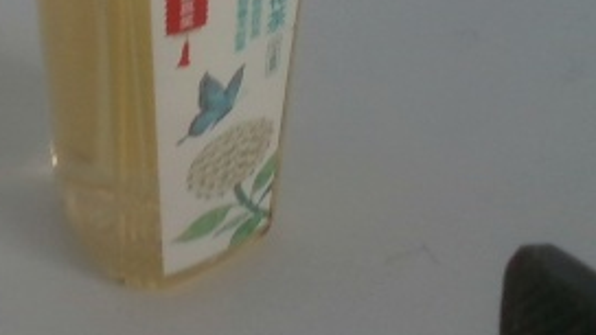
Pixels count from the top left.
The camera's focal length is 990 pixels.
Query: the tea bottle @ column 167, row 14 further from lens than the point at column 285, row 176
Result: No
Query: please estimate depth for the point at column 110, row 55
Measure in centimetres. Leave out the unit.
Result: 23.3
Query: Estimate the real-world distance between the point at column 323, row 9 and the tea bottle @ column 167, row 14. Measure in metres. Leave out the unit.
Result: 0.201
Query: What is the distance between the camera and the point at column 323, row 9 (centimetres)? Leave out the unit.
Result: 41.8
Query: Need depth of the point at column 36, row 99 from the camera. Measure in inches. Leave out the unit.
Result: 14.4
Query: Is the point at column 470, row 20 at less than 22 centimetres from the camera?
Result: No
